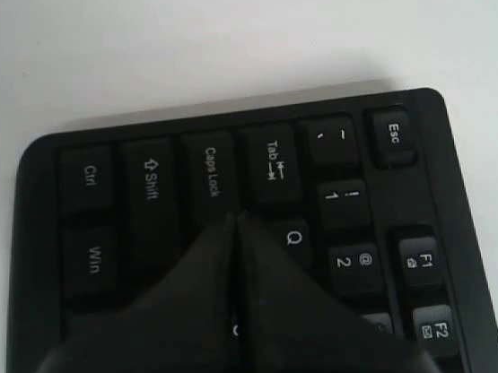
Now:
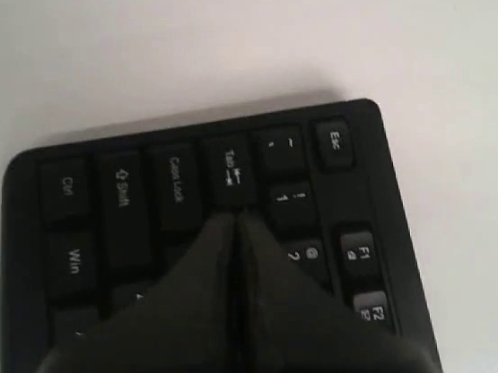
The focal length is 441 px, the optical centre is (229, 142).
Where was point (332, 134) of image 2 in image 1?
[391, 127]
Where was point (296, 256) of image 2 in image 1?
[347, 262]
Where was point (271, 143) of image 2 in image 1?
[320, 135]
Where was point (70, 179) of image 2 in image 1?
[93, 168]
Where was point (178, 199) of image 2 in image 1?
[213, 193]
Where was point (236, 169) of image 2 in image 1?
[280, 163]
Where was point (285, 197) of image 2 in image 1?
[335, 195]
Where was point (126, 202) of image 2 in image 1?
[155, 195]
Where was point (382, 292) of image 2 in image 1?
[446, 306]
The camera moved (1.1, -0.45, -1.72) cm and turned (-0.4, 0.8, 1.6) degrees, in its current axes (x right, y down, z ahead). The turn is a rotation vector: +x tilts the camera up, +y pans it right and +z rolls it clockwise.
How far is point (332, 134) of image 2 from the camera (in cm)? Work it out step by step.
Same point in image 1: (391, 127)
Lens distortion: small
Corrected for the turn = (391, 127) rotated by (0.4, -0.8, -1.6) degrees = (384, 120)
Disparity in x = 384 - 332 = 52 px
Pixels from centre = 384 - 229 = 155 px
Depth = (focal length · move right - pixels from centre · move ahead) / disparity = (441 · 1.1 - 155 · (-1.72)) / 52 = (485.1 - (-266.6)) / 52 = 751.7 / 52 = 14.5 cm
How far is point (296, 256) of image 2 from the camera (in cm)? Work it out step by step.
Same point in image 1: (347, 262)
Lens distortion: small
Corrected for the turn = (347, 262) rotated by (0.4, -0.8, -1.6) degrees = (343, 255)
Disparity in x = 343 - 296 = 47 px
Pixels from centre = 343 - 229 = 114 px
Depth = (focal length · move right - pixels from centre · move ahead) / disparity = (441 · 1.1 - 114 · (-1.72)) / 47 = (485.1 - (-196.08)) / 47 = 681.18 / 47 = 14.5 cm
